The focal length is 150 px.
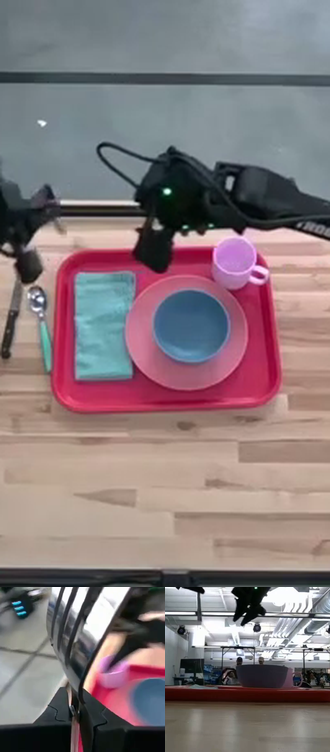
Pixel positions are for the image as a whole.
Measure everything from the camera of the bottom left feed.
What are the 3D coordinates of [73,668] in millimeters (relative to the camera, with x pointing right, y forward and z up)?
(-6, 88, 0)

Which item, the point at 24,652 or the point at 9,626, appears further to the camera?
the point at 9,626

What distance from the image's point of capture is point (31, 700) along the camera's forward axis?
1621 mm

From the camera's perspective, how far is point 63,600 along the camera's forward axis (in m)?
0.096

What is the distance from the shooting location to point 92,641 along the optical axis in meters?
0.073

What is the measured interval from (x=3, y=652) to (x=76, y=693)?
2.741m

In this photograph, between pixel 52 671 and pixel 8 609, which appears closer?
pixel 52 671

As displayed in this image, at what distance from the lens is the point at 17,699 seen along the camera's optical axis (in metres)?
1.661

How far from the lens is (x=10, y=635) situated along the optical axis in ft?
9.173

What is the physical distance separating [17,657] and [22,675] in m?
0.474

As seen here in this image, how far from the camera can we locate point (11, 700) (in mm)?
1677

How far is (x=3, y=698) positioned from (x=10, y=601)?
7.497 feet

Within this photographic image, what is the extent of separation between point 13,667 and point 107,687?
1925mm

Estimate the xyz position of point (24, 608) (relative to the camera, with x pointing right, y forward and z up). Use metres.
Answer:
(-1.269, 3.109, 1.341)

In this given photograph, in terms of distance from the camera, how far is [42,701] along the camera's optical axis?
1.589 m

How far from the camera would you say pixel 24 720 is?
4.806 feet

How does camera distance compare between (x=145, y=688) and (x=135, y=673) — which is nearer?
(x=145, y=688)
